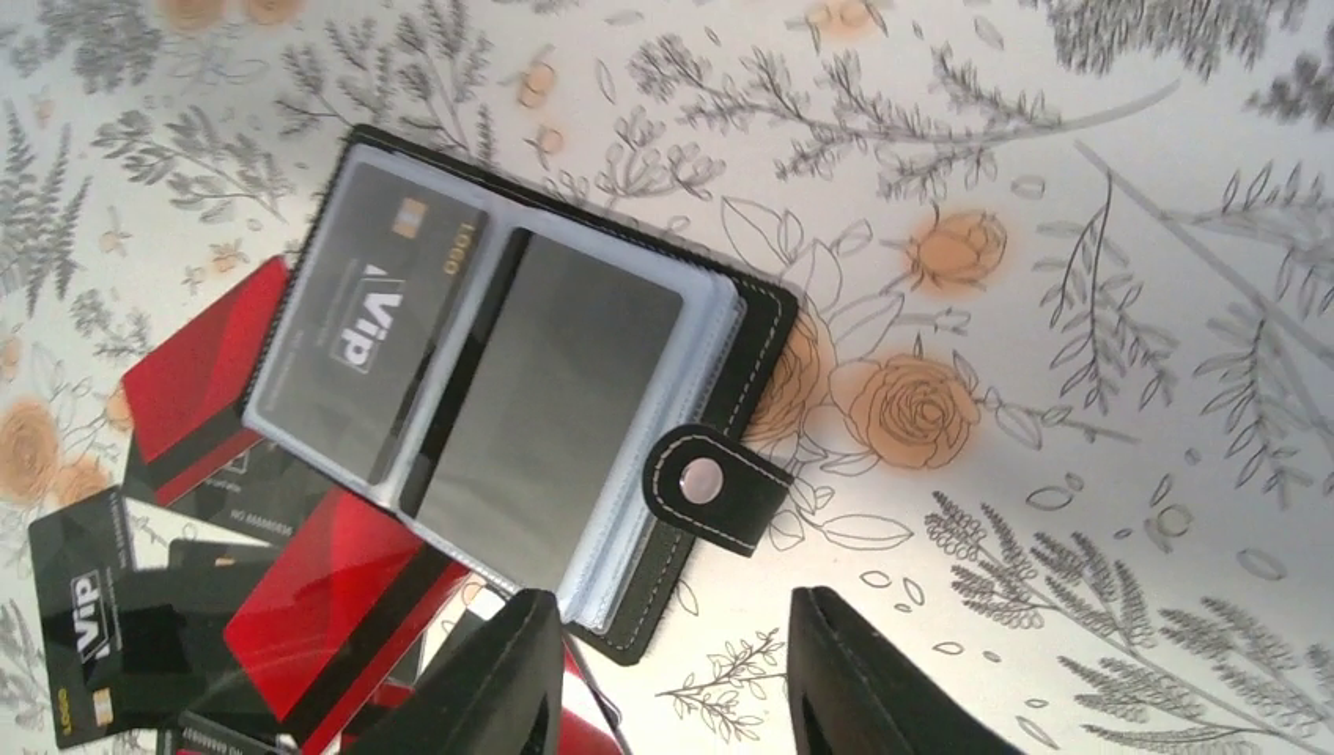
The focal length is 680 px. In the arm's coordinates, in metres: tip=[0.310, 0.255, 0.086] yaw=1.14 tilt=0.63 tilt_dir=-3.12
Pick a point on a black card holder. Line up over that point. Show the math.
Black card holder: pixel (729, 519)
Going straight down, the gripper lands at: (782, 554)
Error right in the picture ≈ -0.007 m
Error up in the picture ≈ 0.010 m
Picture right, in the arm's axes = (cos(yaw), sin(yaw)) = (cos(1.14), sin(1.14)) = (0.418, 0.909)
Picture up, in the arm's axes = (-sin(yaw), cos(yaw)) = (-0.909, 0.418)
Move = error right × picture right + error up × picture up = -0.007 × (0.418, 0.909) + 0.010 × (-0.909, 0.418) = (-0.012, -0.002) m
Goal = tip + move = (0.310, 0.255) + (-0.012, -0.002) = (0.298, 0.253) m
Length of the move = √((-0.012)² + (-0.002)²) = 0.012 m
Lined up before the move (within 0.02 m)? 0.012 < 0.02, so yes
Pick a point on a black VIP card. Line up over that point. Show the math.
Black VIP card: pixel (400, 232)
Going straight down, the gripper lands at: (782, 554)
Error right in the picture ≈ -0.108 m
Error up in the picture ≈ 0.091 m
Picture right, in the arm's axes = (cos(yaw), sin(yaw)) = (cos(1.14), sin(1.14)) = (0.418, 0.909)
Picture up, in the arm's axes = (-sin(yaw), cos(yaw)) = (-0.909, 0.418)
Move = error right × picture right + error up × picture up = -0.108 × (0.418, 0.909) + 0.091 × (-0.909, 0.418) = (-0.128, -0.060) m
Goal = tip + move = (0.310, 0.255) + (-0.128, -0.060) = (0.182, 0.195) m
Length of the move = √((-0.128)² + (-0.060)²) = 0.141 m
Lined up before the move (within 0.02 m)? 0.141 ≥ 0.02, so no
